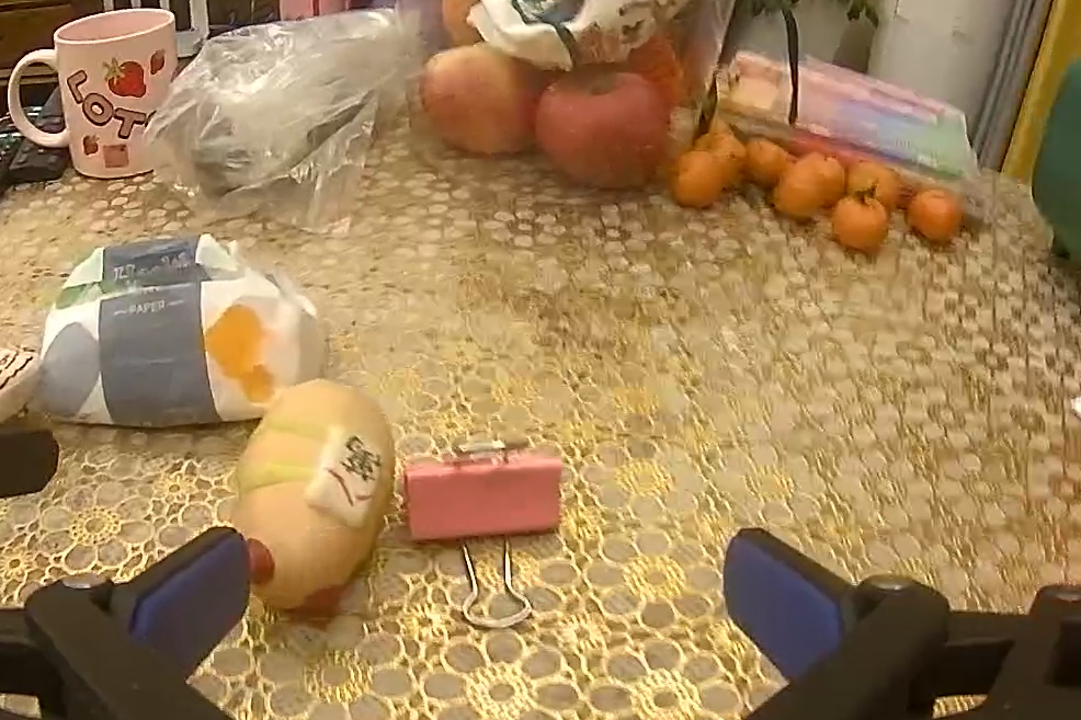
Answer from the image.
> Find the tan plush toy in the image. Is the pink binder clip to the right or left of it?
Right
> answer left or right: which way must the soft white-and-grey tissue pack move to be horizontally centred in the image?
Right
> Down or up in the picture: which way must the soft white-and-grey tissue pack go to end up at the tan plush toy?
Down
> is the pink binder clip more than 60 mm across
No
> When the pink binder clip is moved to the soft white-and-grey tissue pack, is the motion up or down in the image?
Up
